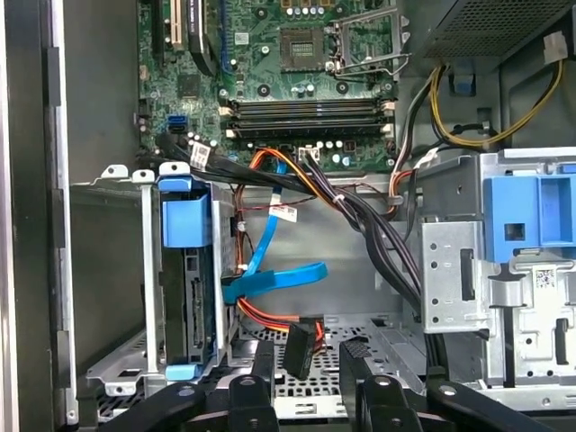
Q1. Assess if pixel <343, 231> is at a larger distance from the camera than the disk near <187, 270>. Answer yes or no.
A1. yes

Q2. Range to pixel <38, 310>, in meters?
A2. Looks like 0.184 meters.

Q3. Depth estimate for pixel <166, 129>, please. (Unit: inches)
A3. Maybe 13.3 inches.

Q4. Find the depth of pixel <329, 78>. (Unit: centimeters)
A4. 33.9 centimeters from the camera.

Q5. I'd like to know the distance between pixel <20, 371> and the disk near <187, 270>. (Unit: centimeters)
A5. Estimated: 9.8 centimeters.

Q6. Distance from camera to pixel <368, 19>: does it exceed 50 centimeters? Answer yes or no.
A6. no

